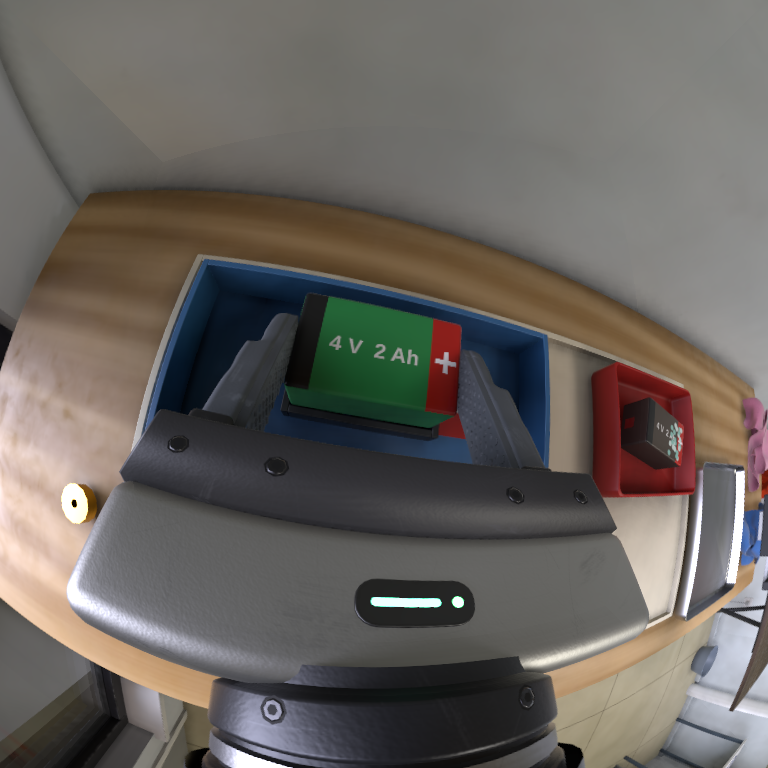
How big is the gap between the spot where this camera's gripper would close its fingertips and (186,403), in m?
0.117

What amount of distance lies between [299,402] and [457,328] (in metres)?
0.084

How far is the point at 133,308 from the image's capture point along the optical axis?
0.213m

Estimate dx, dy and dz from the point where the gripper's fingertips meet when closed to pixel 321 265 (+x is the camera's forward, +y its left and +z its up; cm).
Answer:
(10.4, 4.9, 8.2)

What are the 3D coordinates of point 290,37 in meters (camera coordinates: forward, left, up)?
(0.120, 0.061, 0.225)

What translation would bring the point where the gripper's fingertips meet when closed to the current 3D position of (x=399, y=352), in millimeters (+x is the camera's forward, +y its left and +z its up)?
(-8, -10, -2)

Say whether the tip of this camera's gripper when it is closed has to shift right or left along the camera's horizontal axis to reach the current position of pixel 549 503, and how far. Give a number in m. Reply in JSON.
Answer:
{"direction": "right", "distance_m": 0.041}

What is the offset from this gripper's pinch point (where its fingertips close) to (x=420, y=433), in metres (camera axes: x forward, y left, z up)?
(0.022, -0.022, -0.042)

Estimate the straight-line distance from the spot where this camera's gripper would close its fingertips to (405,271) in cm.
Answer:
14.5

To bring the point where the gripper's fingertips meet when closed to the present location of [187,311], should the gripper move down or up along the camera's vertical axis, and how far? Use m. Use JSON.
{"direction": "up", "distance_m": 0.023}

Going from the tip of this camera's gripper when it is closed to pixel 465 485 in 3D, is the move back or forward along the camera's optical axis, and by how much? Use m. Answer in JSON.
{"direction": "back", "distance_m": 0.087}

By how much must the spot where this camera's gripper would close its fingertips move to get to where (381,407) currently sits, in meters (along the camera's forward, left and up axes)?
(-0.009, -0.002, -0.026)

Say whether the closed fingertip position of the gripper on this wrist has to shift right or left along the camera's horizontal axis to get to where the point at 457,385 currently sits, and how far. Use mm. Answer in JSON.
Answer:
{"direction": "right", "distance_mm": 36}

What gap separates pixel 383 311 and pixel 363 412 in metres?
0.049

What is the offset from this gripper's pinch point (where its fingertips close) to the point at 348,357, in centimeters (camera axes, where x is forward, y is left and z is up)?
(-1.3, 1.2, -0.5)

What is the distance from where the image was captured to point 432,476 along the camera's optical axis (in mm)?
65

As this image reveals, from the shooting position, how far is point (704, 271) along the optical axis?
0.229 m

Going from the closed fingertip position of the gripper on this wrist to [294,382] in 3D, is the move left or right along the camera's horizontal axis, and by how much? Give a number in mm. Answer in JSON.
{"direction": "left", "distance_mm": 34}

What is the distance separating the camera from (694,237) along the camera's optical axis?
19.8cm

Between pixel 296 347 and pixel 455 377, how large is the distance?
7.1 centimetres
